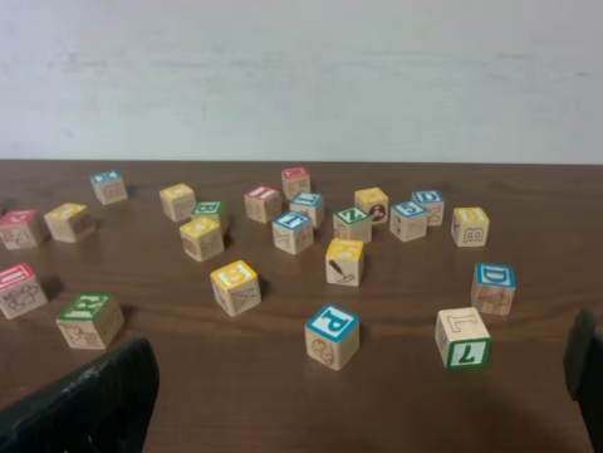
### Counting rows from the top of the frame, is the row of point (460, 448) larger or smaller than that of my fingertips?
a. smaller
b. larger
b.

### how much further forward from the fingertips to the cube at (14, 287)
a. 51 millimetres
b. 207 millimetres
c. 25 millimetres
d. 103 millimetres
b.

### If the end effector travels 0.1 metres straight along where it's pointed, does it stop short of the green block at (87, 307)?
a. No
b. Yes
b.

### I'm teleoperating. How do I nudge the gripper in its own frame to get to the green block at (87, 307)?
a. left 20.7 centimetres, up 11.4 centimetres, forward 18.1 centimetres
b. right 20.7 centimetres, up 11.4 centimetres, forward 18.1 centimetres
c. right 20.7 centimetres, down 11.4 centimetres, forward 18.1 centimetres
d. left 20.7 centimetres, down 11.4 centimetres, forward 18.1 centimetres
d.

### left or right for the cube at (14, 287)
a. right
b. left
b.

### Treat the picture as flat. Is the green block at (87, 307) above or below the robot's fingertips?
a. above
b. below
a.

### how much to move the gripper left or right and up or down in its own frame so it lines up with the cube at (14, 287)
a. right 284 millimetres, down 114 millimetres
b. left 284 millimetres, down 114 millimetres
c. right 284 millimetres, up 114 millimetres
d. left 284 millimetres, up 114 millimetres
b.

